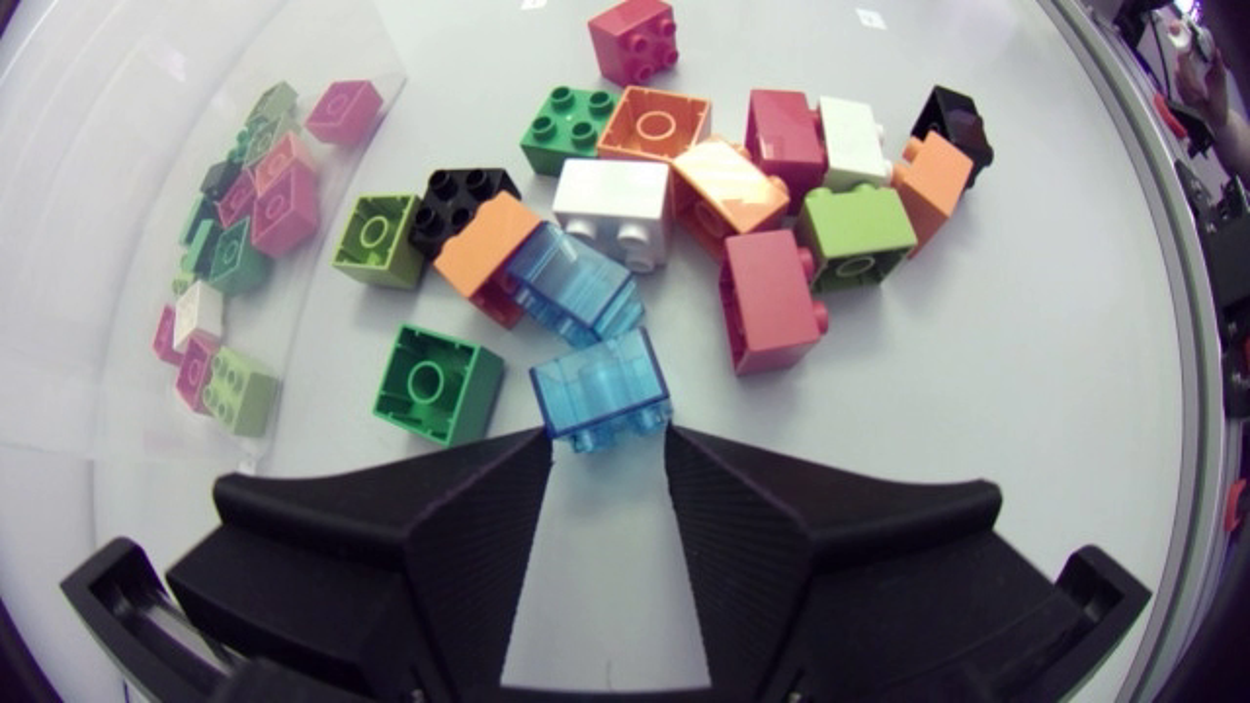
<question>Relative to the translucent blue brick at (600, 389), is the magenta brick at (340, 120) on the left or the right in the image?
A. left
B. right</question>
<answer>A</answer>
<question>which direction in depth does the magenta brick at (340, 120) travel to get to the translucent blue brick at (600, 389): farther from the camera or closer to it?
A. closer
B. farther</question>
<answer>A</answer>
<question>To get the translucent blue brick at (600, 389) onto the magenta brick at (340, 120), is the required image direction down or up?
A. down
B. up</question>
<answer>B</answer>
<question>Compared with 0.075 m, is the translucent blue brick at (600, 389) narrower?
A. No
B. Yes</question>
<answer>B</answer>
